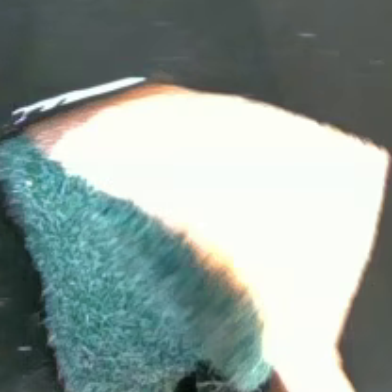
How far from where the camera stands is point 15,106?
10.1 cm

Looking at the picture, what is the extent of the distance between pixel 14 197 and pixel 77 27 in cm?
3.0

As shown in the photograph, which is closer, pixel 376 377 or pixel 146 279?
pixel 146 279

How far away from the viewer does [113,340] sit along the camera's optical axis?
10.5 cm

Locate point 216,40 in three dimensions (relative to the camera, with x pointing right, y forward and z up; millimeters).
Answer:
(4, 110, 28)

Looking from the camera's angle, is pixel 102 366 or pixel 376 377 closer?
pixel 102 366

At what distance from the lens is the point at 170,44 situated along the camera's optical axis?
0.107 metres

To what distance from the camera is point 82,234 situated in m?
0.103

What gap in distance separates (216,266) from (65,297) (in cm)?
2.6

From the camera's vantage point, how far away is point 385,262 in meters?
0.135

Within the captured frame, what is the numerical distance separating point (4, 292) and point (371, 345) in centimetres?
8.2

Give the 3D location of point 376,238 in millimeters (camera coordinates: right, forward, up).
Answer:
(39, 132, -9)

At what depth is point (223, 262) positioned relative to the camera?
0.108 metres

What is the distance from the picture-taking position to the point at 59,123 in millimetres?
101

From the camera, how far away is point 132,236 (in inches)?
4.12

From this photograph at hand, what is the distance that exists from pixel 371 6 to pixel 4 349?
95mm
